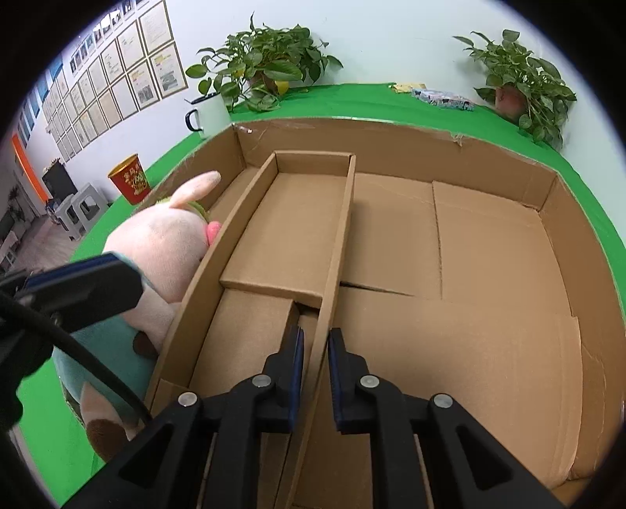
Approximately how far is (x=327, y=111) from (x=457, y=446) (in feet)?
2.15

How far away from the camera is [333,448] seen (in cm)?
12.1

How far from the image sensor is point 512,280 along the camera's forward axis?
6.85 inches

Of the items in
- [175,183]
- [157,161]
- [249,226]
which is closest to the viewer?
[249,226]

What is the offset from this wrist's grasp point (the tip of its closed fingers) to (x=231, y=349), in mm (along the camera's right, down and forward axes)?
(-51, 11, 2)

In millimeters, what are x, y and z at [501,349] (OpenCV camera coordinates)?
(149, 63, 141)

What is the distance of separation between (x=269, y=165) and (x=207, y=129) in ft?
1.46

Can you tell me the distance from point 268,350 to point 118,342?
0.285ft

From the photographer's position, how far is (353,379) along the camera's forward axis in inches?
3.10

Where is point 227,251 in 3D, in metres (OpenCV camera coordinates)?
(-0.061, -0.013, 0.156)

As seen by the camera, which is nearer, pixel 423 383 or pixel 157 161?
pixel 423 383

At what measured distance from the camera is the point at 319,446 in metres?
0.12

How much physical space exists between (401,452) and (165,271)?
137 mm

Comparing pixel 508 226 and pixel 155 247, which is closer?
pixel 155 247

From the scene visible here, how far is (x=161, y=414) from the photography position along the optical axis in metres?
0.05

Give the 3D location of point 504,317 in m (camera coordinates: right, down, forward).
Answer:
(0.162, 0.040, 0.156)

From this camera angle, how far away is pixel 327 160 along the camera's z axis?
205mm

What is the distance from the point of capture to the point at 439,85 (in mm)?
667

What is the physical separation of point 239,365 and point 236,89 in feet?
2.63

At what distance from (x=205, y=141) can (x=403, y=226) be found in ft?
0.82

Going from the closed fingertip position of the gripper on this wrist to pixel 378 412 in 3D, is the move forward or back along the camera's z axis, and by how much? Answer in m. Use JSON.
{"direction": "back", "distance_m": 0.069}

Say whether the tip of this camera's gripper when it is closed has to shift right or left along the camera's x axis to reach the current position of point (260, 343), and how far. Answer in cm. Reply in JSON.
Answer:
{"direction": "left", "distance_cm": 3.3}

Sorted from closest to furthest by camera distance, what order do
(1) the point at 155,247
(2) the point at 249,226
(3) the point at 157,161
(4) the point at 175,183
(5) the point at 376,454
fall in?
1. (5) the point at 376,454
2. (1) the point at 155,247
3. (2) the point at 249,226
4. (4) the point at 175,183
5. (3) the point at 157,161

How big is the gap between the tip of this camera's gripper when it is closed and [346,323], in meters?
0.05

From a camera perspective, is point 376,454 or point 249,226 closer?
point 376,454

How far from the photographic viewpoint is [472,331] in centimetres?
15.6

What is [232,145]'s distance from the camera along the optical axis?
290 millimetres
